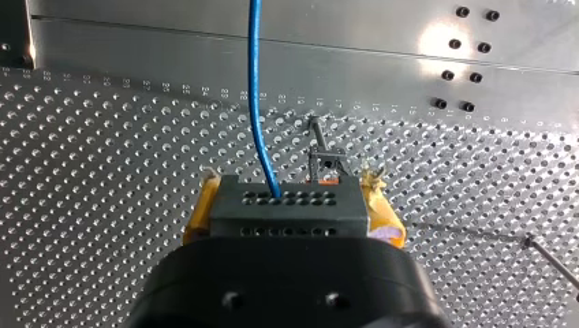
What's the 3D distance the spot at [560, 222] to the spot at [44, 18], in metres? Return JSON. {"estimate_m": 0.603}
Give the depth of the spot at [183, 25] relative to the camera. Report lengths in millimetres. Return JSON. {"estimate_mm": 400}
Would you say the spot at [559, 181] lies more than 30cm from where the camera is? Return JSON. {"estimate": true}
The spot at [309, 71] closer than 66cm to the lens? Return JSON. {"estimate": true}
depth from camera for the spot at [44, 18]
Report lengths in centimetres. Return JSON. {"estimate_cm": 39.7}
